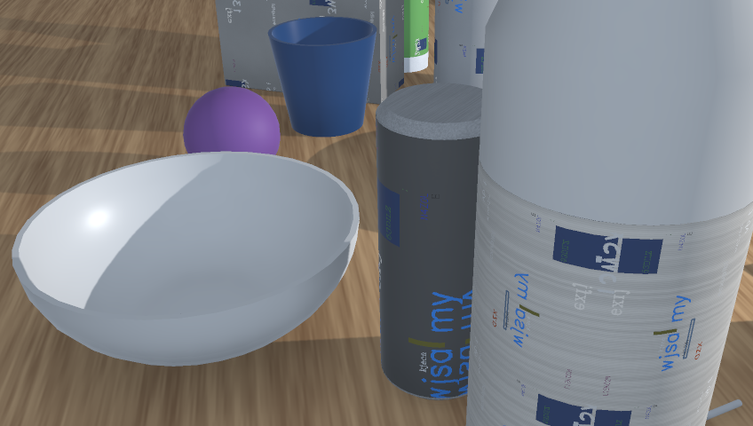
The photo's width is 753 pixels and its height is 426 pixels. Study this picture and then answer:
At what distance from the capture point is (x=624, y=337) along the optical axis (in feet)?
0.653

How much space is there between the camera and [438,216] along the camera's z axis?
0.979 ft

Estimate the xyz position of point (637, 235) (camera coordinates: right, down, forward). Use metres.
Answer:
(0.062, 0.005, 0.185)

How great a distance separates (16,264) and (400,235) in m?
0.179

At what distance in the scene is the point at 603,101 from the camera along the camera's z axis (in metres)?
0.172

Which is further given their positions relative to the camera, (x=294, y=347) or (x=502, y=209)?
(x=294, y=347)

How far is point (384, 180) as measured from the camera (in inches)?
12.06

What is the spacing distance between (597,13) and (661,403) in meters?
0.109

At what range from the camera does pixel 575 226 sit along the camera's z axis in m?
0.188

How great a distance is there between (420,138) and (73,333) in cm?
17.3

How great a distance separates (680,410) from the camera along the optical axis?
0.708 feet

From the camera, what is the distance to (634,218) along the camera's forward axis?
183 mm

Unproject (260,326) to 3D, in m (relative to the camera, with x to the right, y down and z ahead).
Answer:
(-0.050, 0.049, 0.331)

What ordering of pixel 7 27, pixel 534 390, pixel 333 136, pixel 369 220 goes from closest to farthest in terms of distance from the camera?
pixel 534 390, pixel 369 220, pixel 333 136, pixel 7 27

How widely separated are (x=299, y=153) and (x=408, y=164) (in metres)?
0.308

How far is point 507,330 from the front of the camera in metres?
0.217

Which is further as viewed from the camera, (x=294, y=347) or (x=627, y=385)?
(x=294, y=347)
